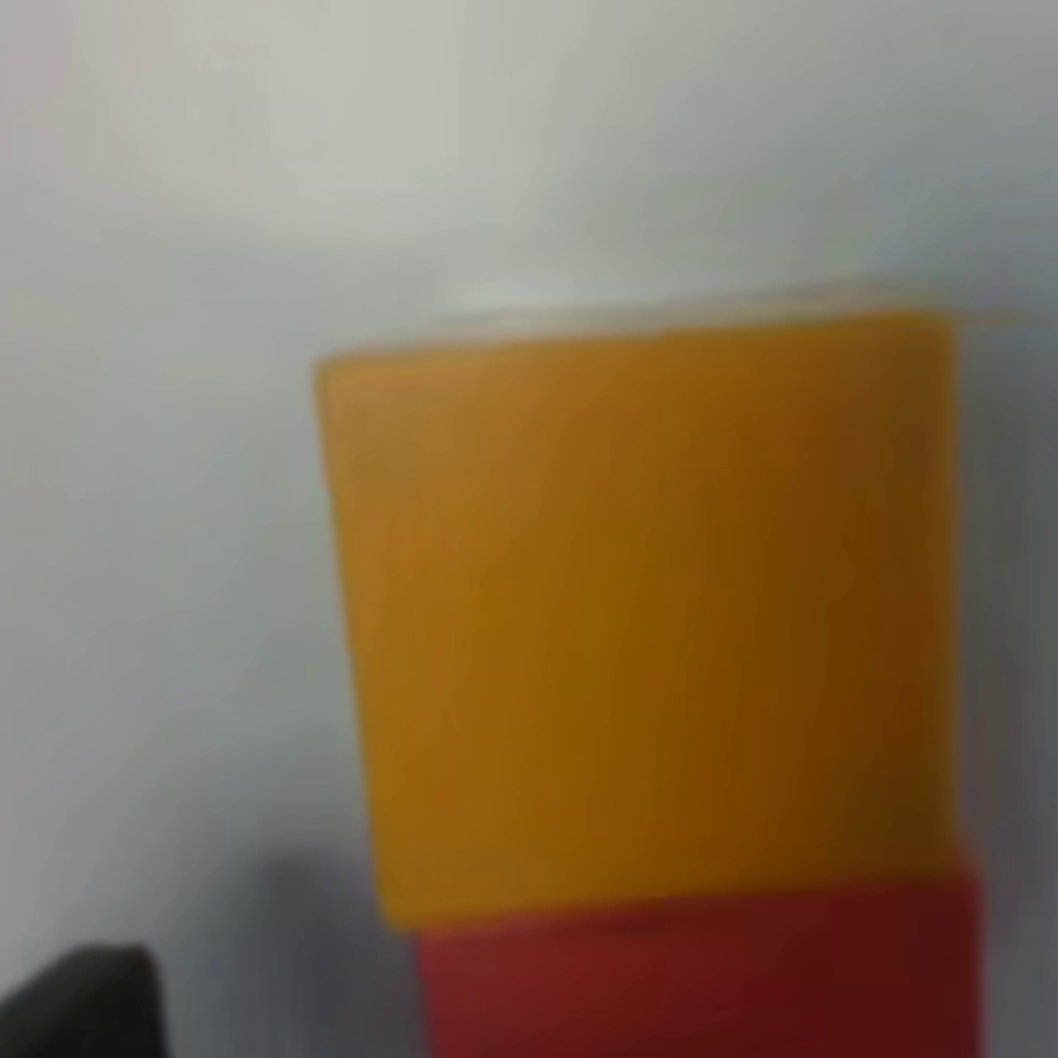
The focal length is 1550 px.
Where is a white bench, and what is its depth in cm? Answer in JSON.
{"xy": [80, 386], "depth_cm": 13.5}
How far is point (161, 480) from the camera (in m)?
0.14
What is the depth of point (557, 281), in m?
0.13
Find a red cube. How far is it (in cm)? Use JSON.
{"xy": [707, 1046], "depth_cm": 11.6}
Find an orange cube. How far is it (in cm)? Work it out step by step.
Location: (653, 613)
Opposite edges: (354, 644), (955, 586)
Span in the image = sqrt((955 - 354)**2 + (644 - 586)**2) = 604 px
True span ~ 4.1 cm
Depth = focal length * true span / span in the image = 1550 * 4.1 / 604 = 10.5 cm
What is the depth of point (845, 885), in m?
0.11
